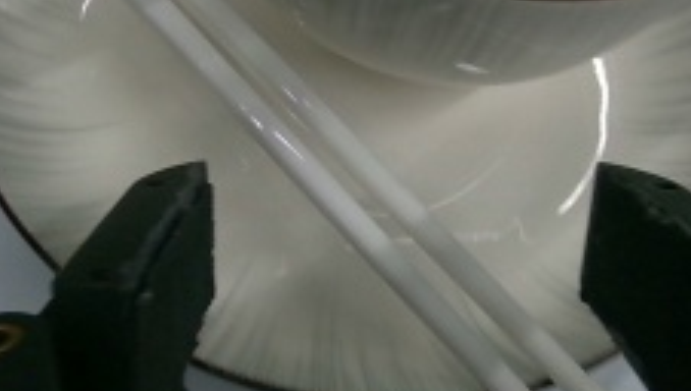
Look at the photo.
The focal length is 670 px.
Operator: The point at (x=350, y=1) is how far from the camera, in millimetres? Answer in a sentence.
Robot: The distance between the lens and the point at (x=350, y=1) is 109 millimetres.
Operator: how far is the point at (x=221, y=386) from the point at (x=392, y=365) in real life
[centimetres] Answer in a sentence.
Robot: The Euclidean distance from the point at (x=392, y=365) to the point at (x=221, y=386) measures 4.1 centimetres.
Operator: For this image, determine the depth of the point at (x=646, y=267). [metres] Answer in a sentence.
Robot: Along the camera's viewing axis, the point at (x=646, y=267) is 0.086 metres out.
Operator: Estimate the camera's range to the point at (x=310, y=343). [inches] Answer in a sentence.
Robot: The z-distance from the camera to the point at (x=310, y=343) is 5.1 inches.
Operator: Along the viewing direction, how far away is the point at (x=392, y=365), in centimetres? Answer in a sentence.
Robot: Along the camera's viewing axis, the point at (x=392, y=365) is 12.8 centimetres out.
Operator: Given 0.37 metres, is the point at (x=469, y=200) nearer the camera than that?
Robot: Yes.
